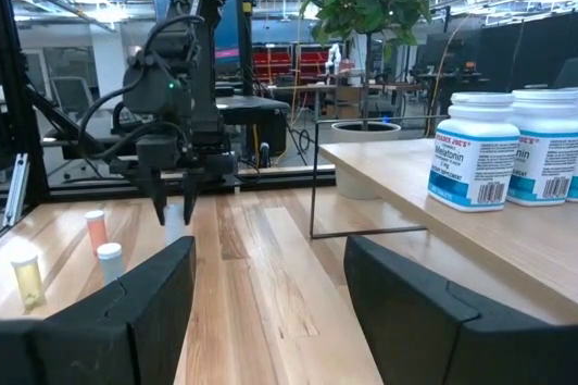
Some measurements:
physical length of the white bottle at (x=477, y=138)	85 millimeters
